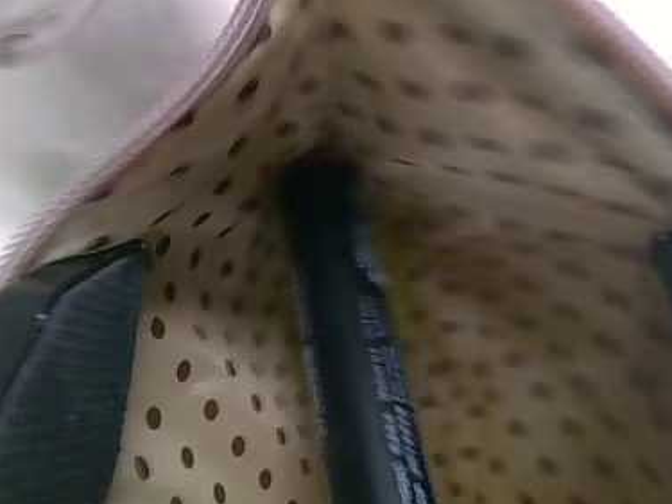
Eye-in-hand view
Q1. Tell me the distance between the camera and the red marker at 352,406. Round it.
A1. about 0.11 m

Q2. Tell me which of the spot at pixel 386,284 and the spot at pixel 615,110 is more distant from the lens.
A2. the spot at pixel 386,284

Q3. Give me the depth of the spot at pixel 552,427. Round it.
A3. about 0.12 m

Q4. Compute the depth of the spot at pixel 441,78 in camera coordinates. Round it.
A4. about 0.09 m

